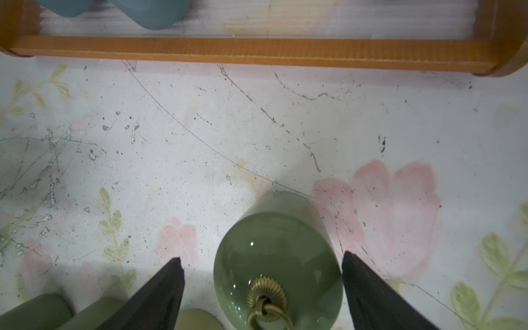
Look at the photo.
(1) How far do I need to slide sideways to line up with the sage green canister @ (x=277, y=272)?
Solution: right 0.7cm
